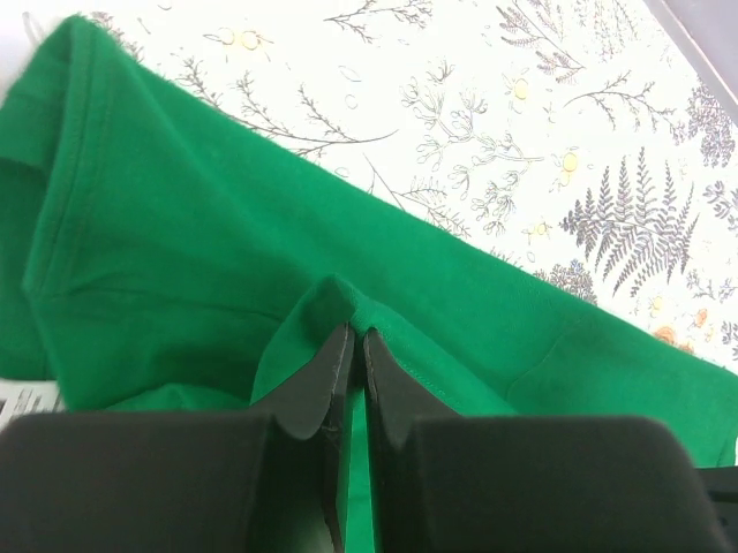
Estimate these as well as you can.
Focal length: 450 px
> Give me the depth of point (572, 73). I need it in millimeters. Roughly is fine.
253 mm
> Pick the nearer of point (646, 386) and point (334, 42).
Point (334, 42)
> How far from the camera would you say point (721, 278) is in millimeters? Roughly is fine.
381 mm
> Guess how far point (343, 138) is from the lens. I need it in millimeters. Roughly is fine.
197 mm
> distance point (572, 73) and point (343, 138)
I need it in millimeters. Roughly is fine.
150 mm
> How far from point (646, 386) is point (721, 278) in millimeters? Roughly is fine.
124 mm
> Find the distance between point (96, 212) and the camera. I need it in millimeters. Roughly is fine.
149 mm
